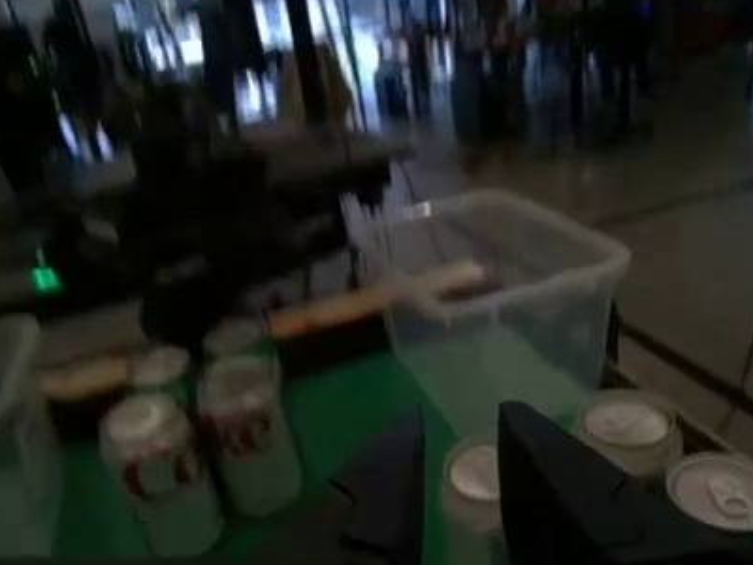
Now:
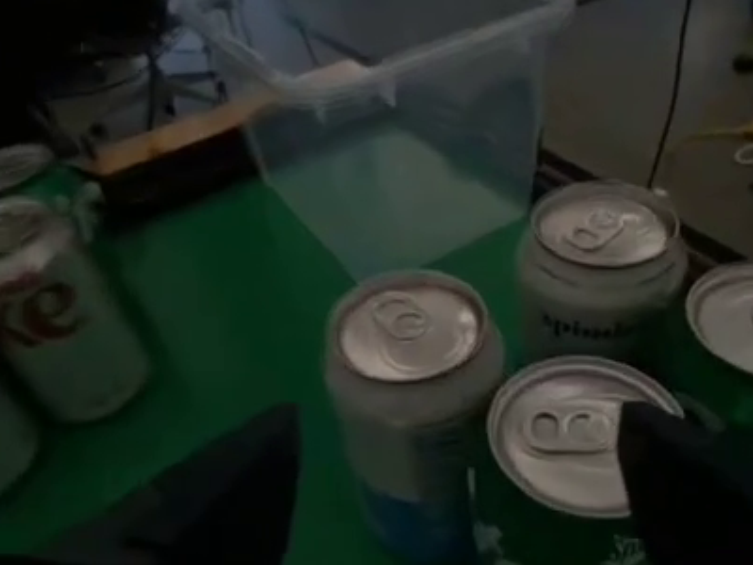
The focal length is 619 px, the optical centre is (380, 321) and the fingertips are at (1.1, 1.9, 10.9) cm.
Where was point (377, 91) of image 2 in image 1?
[487, 313]
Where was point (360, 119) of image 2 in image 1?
[473, 326]
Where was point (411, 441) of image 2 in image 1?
[488, 542]
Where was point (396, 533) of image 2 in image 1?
out of view
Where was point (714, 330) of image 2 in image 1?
[682, 491]
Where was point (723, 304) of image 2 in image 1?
[691, 476]
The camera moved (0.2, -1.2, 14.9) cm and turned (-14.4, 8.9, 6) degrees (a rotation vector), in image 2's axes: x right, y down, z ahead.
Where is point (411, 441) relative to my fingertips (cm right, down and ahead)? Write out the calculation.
In image 1: (488, 542)
Lens distortion: small
Without the rotation = (488, 542) rotated by (14.4, -8.9, -6) degrees = (400, 369)
Disparity in y = 369 - 441 = -72 px
Pixels from centre = 369 - 321 = 48 px
Depth = (focal length * move down - pixels from centre * move ahead) / disparity = (619 * (-1.2) - 48 * 14.9) / (-72) = (-742.8 - 715.2) / (-72) = -1458 / (-72) = 20.2 cm
Right of the camera = (x - centre x) * depth / focal length = (411 - 380) * 20.2 / 619 = 1.0 cm
Down from the camera = (y - centre y) * depth / focal length = (441 - 321) * 20.2 / 619 = 3.9 cm
Offset = (right, down, depth) - fingertips = (1.0, 3.9, 20.2) - (1.1, 1.9, 10.9) = (-0.1, 2.0, 9.3) cm
Between the fingers? no
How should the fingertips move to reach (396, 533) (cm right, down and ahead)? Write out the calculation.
In image 1: out of view, so can't triangulate
Depth ≈ 25.4 cm
Right of the camera = (x - centre x) * depth / focal length = (396 - 380) * 25.4 / 619 = 0.7 cm
Down from the camera = (y - centre y) * depth / focal length = (533 - 321) * 25.4 / 619 = 8.7 cm
Offset = (right, down, depth) - fingertips = (0.7, 8.7, 25.4) - (1.1, 1.9, 10.9) = (-0.4, 6.8, 14.5) cm
Between the fingers? no
